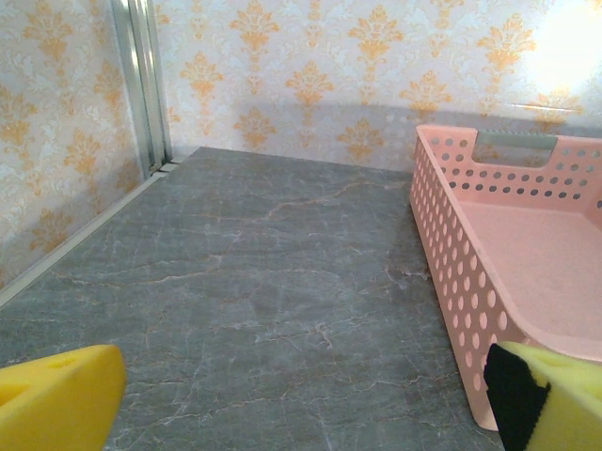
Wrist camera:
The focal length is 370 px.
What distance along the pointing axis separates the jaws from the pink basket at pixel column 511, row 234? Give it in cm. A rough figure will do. 25 cm more.
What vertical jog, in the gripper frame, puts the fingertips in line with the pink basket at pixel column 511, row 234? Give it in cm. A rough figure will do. The gripper should go 9 cm down.
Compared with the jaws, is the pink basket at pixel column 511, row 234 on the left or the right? Right, no doubt.
